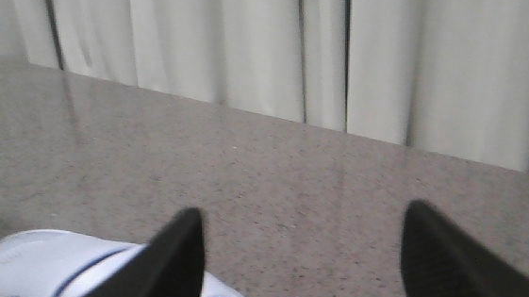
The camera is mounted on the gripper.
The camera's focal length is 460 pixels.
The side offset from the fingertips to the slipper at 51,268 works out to 18 centimetres left.
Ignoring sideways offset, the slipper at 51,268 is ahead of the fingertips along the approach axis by 17 centimetres.
